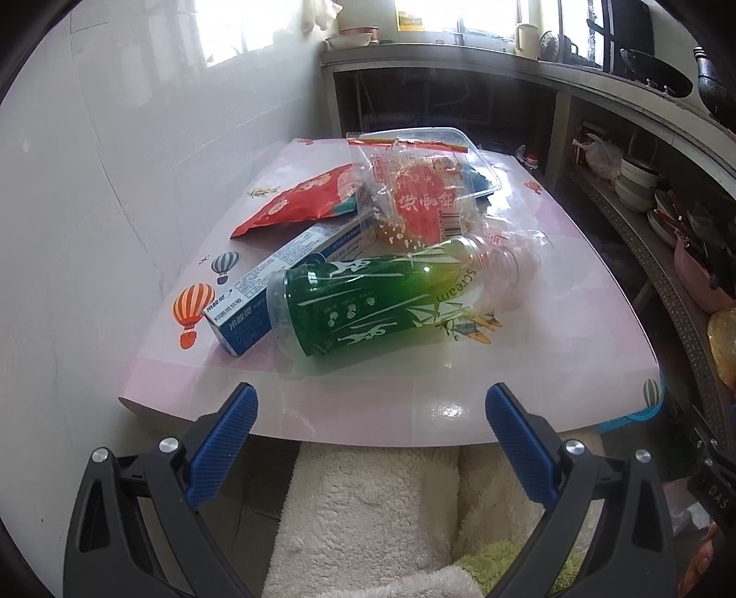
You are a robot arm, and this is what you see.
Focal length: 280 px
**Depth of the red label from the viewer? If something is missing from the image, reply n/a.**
Looks like 9.3 inches.

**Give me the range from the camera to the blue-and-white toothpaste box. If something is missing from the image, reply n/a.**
Maybe 8.4 inches.

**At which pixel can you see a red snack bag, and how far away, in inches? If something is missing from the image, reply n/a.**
(304, 203), 12.0 inches

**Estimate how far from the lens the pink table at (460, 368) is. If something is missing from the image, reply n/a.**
Estimated at 8.1 inches.

